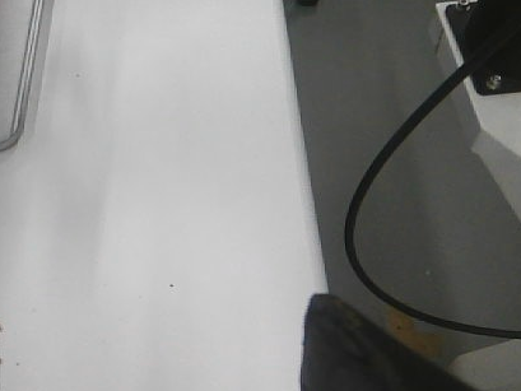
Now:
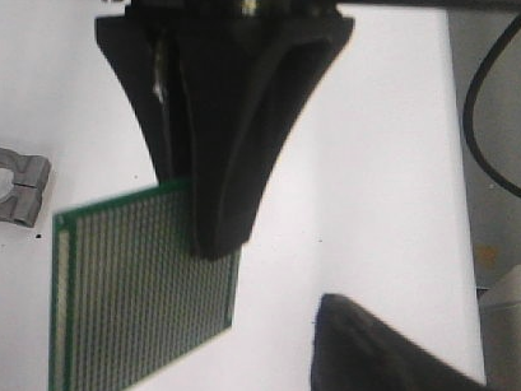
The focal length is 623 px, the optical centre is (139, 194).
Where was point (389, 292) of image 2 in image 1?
out of view
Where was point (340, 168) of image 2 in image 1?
[217, 336]
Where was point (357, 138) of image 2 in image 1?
[231, 302]
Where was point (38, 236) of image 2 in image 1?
out of view
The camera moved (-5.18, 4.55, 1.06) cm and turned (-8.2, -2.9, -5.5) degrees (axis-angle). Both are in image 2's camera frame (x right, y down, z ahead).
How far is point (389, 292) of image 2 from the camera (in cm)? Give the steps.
In image 1: out of view, so can't triangulate
Depth ≈ 29.5 cm
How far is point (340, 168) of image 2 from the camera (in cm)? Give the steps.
In image 1: (217, 336)
Lens distortion: small
Corrected for the turn = (217, 336) rotated by (8.2, 2.9, 5.5) degrees = (238, 253)
Parallax in x = 238 - 340 = -102 px
Pixels from centre = 238 - 139 = 99 px
Depth = (focal length · move right - pixels from centre · move ahead) / parallax = (623 · (-5.18) - 99 · 1.06) / (-102) = (-3227.14 - 104.94) / (-102) = -3332.08 / (-102) = 32.7 cm
